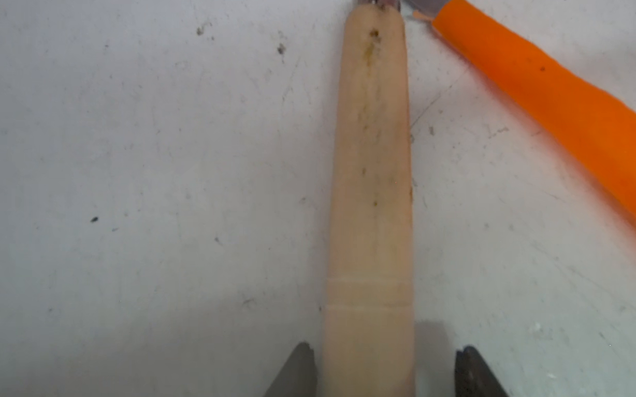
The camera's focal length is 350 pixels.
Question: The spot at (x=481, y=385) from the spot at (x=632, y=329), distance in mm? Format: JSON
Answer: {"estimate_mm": 55}

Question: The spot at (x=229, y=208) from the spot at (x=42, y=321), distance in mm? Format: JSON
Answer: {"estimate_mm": 59}

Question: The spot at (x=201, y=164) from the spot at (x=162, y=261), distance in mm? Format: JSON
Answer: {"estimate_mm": 30}

